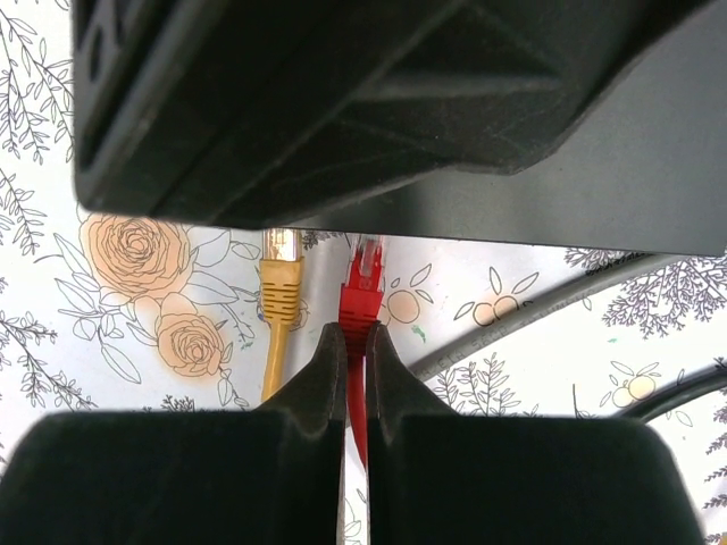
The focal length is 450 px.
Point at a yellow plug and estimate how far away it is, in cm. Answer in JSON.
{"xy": [281, 263], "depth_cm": 14.2}
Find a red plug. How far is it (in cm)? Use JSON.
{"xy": [361, 294], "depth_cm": 13.8}
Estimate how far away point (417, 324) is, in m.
0.163
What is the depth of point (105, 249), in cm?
16.2
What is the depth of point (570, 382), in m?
0.166
